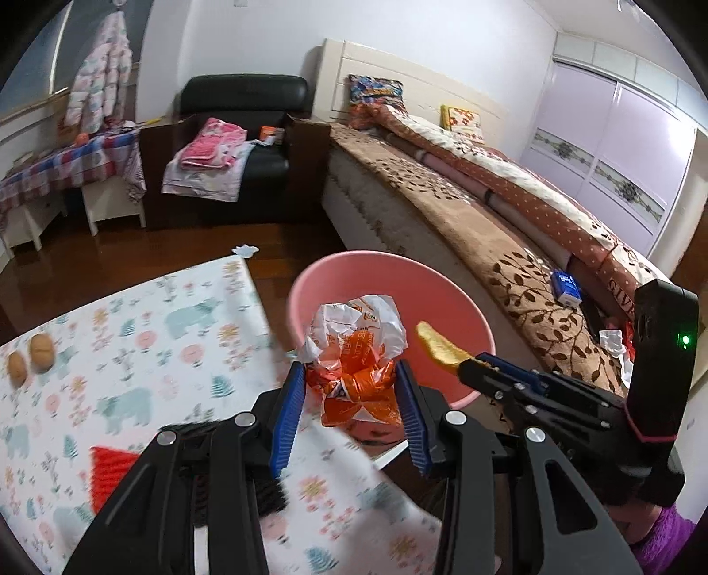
**Question:** Of the two, the black armchair seen at [239, 146] and the floral cloth seen at [133, 336], which is closest to the camera?
**Answer:** Of the black armchair seen at [239, 146] and the floral cloth seen at [133, 336], the shallower in depth is the floral cloth.

**Question:** Which is farther out, the pink bucket seen at [390, 279] or pixel [511, 127]?
**Answer:** In terms of distance to the camera, between the pink bucket seen at [390, 279] and pixel [511, 127] the larger belongs to pixel [511, 127].

**Question:** How far from the camera would you say pixel [463, 95] is? A rough figure will do.
**Answer:** The distance between the camera and pixel [463, 95] comes out to 161 cm.

**Question:** In the actual world, the pink bucket seen at [390, 279] is how far from the black armchair seen at [239, 146]? A rough figure will do.
**Answer:** The vector from the pink bucket seen at [390, 279] to the black armchair seen at [239, 146] has a length of 115 cm.

**Question:** Give an estimate of the distance between pixel [229, 338] and the floral cloth seen at [133, 336]. A rough figure will do.
**Answer:** Pixel [229, 338] and the floral cloth seen at [133, 336] are 11 cm apart.

**Question:** Of pixel [229, 338] and pixel [296, 385], which is a longer way from the camera?
**Answer:** Looking at pixel [229, 338] and pixel [296, 385], the one further back is pixel [229, 338].

**Question:** How far from pixel [542, 128] is pixel [511, 127]? A rough figure will do.
**Answer:** Straight-line distance, pixel [511, 127] to pixel [542, 128]: 46 cm.

